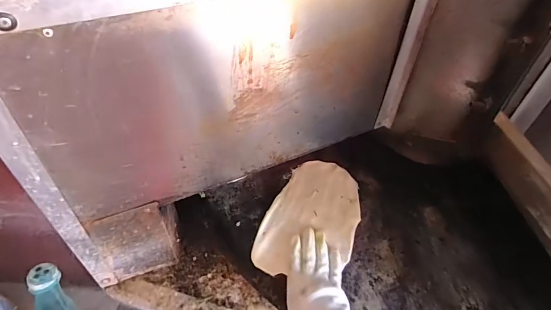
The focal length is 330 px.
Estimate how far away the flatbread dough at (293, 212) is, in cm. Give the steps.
Endpoints: (345, 169), (256, 267)
Actual span ≈ 22.5 cm
Span in pixels = sqrt((345 - 256)^2 + (267 - 169)^2) = 132 px
Depth = focal length * actual span / span in pixels = 330 * 22.5 / 132 = 56.2 cm
